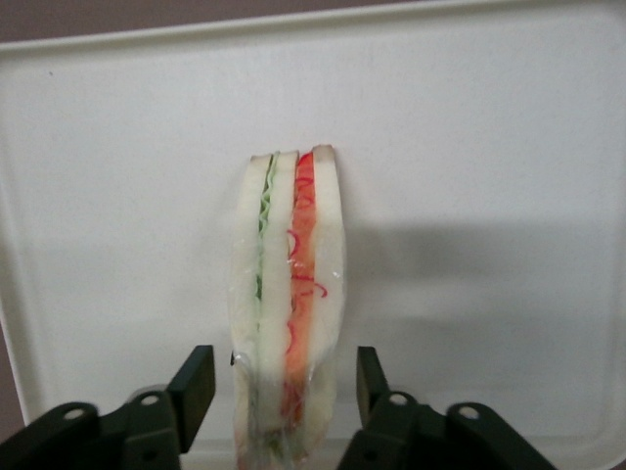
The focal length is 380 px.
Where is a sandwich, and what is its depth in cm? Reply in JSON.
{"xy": [289, 304], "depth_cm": 15.2}
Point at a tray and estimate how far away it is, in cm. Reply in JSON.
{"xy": [489, 147], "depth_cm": 20.5}
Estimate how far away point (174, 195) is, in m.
0.222
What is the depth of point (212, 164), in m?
0.217
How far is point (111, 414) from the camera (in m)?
0.111
